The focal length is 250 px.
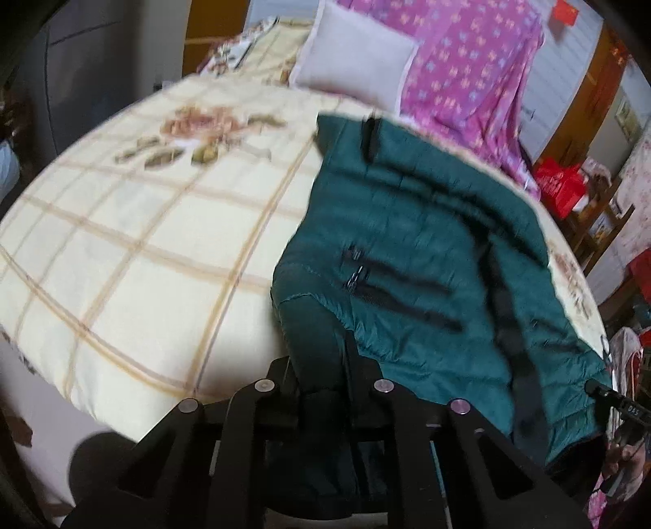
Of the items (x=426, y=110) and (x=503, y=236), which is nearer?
(x=503, y=236)

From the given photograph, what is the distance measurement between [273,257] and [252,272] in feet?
0.08

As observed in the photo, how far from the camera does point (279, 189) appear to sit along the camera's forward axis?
281mm

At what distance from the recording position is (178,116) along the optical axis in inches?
14.16

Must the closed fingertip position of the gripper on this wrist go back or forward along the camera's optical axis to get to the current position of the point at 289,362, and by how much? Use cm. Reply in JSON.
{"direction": "back", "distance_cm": 3.1}

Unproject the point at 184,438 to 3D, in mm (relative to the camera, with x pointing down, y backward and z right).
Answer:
(46, -50, -39)

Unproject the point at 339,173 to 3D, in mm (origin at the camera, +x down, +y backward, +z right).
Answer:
(-120, -284, 16)

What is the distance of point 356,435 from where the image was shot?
64 millimetres

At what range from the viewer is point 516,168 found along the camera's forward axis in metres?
0.83

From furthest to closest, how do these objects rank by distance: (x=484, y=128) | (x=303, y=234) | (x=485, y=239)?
1. (x=484, y=128)
2. (x=485, y=239)
3. (x=303, y=234)

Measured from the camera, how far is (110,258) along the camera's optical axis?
0.561ft

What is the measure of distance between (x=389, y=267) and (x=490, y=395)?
0.460ft

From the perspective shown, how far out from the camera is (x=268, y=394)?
74mm

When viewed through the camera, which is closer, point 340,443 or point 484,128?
point 340,443

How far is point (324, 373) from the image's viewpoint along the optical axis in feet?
0.31

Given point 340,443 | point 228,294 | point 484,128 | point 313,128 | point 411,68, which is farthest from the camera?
point 484,128

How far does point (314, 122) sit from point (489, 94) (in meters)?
0.93

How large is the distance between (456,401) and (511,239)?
1.191 ft

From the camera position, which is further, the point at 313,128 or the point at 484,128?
the point at 484,128

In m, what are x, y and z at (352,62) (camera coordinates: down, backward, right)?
(-0.687, -0.601, 0.087)

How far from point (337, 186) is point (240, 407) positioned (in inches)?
9.69

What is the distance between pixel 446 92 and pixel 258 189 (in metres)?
1.05

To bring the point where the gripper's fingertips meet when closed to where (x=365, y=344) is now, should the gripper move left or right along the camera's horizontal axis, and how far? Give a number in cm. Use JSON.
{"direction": "right", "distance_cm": 2.7}

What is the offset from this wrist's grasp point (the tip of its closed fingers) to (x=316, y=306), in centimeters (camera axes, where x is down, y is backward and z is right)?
(-1.7, -0.4, -0.5)

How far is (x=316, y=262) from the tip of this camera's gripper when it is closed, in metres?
0.07

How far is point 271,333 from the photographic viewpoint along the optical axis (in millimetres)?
180

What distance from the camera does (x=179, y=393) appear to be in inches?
5.28
